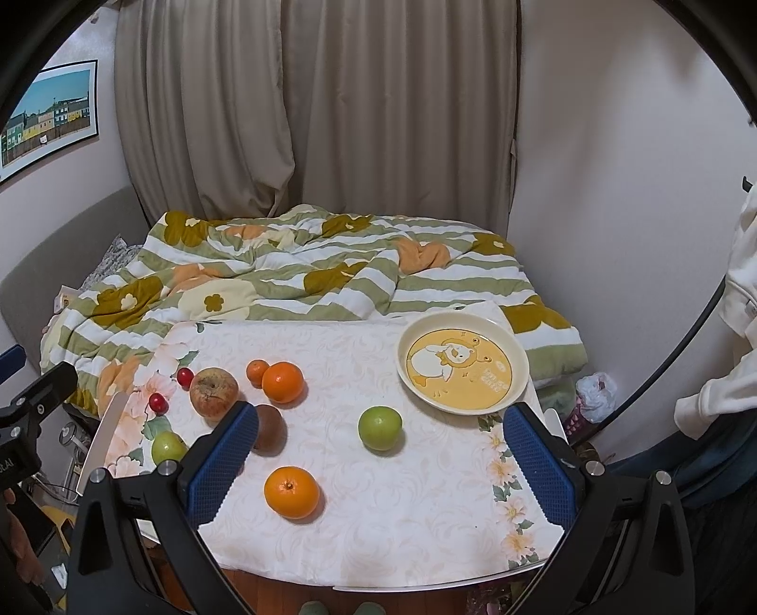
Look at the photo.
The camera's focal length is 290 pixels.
Moving the cream oval dish located at (463, 364) toward the orange located at (293, 494): is that a move to the left or to the right in this view?
A) left B) right
Answer:
A
Looking at the orange located at (293, 494), would the cream oval dish located at (463, 364) have to come closer to the camera or go farther from it to end up there?
A) closer B) farther
Answer:
A
Take the orange located at (293, 494) as the reference point: in the frame, is the cream oval dish located at (463, 364) up or down from it?
A) down B) up
Answer:
B
